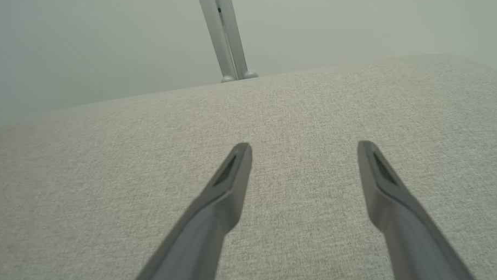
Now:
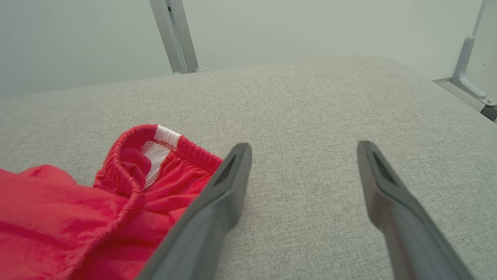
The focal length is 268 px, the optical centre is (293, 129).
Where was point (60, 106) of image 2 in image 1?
[116, 119]
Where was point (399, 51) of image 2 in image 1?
[465, 46]
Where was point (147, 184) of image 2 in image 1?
hidden
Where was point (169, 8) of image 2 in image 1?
[219, 9]
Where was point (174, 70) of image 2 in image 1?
[223, 74]
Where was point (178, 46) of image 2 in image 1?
[228, 49]
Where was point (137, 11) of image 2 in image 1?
[188, 14]
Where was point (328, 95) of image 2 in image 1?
[407, 108]
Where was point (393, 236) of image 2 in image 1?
on the gripper
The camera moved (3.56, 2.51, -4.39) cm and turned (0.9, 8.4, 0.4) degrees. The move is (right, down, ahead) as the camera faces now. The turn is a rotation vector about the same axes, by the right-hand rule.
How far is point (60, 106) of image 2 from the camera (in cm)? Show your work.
Match in image 1: (116, 119)
Lens distortion: too large to triangulate
Depth ≈ 35.5 cm
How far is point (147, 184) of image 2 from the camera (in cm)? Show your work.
Match in image 1: hidden, so can't triangulate
Depth ≈ 20.6 cm
